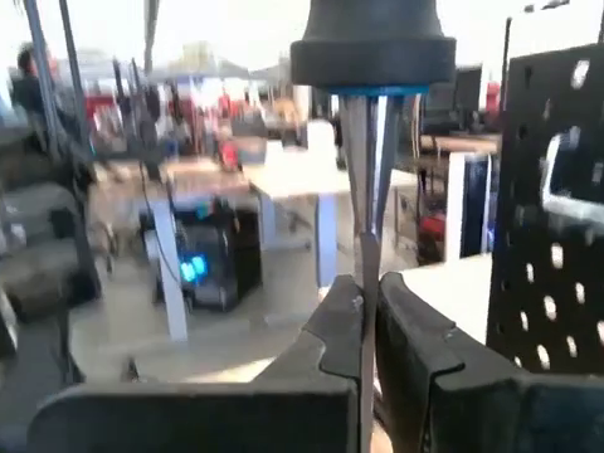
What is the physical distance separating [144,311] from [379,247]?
2672 mm

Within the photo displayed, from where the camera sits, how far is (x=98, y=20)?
410.7 centimetres

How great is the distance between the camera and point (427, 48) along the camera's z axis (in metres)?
0.080

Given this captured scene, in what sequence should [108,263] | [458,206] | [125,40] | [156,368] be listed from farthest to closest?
[125,40] → [108,263] → [156,368] → [458,206]

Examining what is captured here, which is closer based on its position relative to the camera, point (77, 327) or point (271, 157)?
point (77, 327)

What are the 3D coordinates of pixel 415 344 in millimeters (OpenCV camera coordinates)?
(19, 20, 67)

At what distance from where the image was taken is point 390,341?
0.083 meters

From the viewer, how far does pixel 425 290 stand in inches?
36.51

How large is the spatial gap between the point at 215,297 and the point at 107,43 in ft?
10.572

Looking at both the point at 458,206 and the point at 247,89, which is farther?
the point at 247,89

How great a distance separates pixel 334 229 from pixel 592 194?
77.81 inches

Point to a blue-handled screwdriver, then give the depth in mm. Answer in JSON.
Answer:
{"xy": [369, 150], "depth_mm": 89}

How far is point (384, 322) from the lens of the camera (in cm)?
8.7

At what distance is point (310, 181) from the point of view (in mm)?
2013

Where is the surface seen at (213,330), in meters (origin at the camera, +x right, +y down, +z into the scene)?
(-0.480, 0.566, 2.259)

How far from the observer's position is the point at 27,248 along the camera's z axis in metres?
0.177

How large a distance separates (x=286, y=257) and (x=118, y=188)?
170.0 centimetres

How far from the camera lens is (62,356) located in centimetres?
43.1
